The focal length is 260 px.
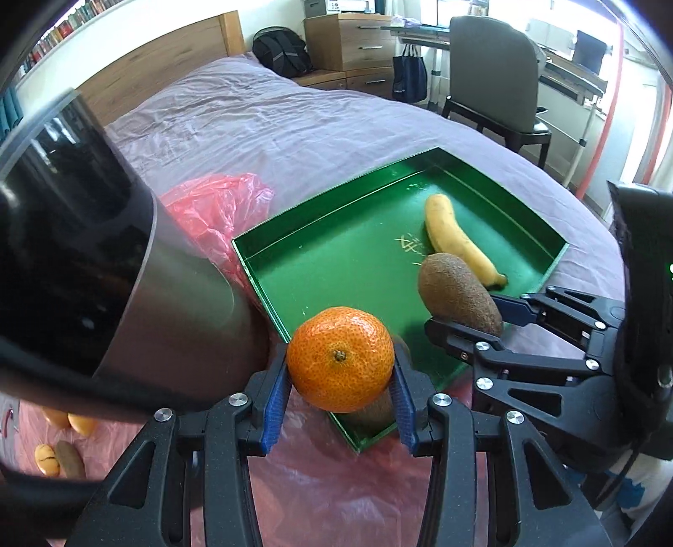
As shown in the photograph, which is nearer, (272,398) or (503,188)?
(272,398)

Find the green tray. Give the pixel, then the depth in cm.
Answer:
(336, 261), 25.4 cm

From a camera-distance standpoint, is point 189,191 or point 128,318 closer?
point 128,318

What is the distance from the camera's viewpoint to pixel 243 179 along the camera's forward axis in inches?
10.81

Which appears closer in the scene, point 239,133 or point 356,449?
point 356,449

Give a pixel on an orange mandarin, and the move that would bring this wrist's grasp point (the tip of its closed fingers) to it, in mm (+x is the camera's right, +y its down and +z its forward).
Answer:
(340, 359), offset (1, -8, -42)

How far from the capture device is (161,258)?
10.0cm

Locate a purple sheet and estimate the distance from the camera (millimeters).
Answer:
[274,113], 518 millimeters

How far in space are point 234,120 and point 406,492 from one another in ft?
2.457

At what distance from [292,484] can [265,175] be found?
370 millimetres

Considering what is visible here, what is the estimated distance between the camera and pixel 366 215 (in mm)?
285

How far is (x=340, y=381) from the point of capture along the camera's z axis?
87mm

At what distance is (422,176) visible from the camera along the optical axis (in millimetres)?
317

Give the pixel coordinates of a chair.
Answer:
(496, 80)

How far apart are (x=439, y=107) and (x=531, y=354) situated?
187.5 centimetres

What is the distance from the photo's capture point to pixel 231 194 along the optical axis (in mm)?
266

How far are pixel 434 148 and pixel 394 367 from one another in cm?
32.4

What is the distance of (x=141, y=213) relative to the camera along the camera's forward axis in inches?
3.41

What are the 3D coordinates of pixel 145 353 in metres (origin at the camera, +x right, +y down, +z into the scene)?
(-0.089, 0.032, 0.093)

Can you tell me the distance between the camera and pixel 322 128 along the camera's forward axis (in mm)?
432

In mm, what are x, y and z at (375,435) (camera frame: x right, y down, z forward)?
(24, 97, 144)
